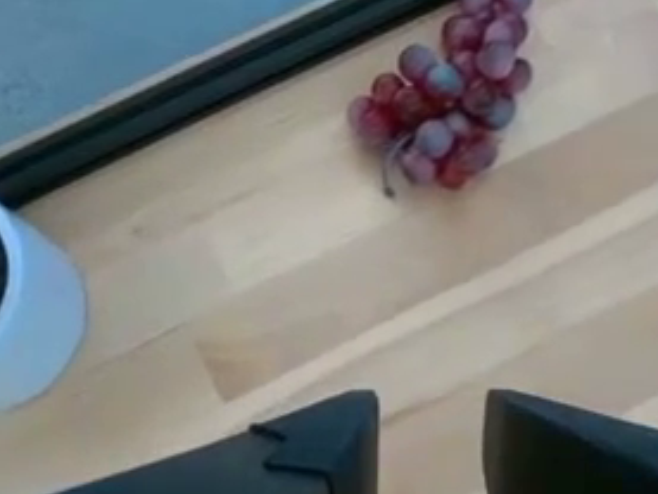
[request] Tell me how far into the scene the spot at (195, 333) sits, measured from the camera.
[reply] 15.5 in.
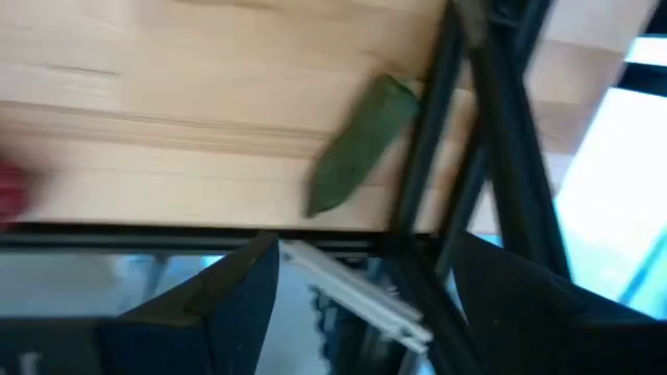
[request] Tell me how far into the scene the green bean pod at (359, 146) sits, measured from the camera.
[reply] 9.7 in.
